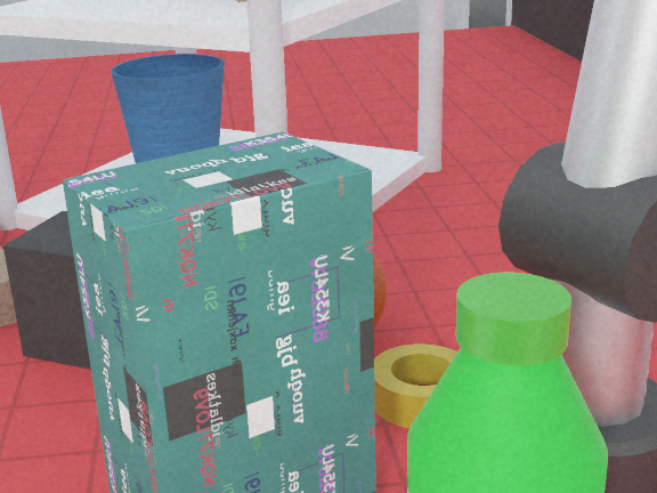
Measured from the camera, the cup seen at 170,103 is 719 mm away.
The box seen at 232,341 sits 330 mm from the camera.
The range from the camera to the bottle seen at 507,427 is 253 mm.
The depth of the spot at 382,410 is 481 mm.
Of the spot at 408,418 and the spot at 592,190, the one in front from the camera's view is the spot at 592,190.
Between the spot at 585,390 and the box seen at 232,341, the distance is 164 mm.
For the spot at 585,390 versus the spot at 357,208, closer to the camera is the spot at 357,208.
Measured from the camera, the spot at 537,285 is 264 mm away.
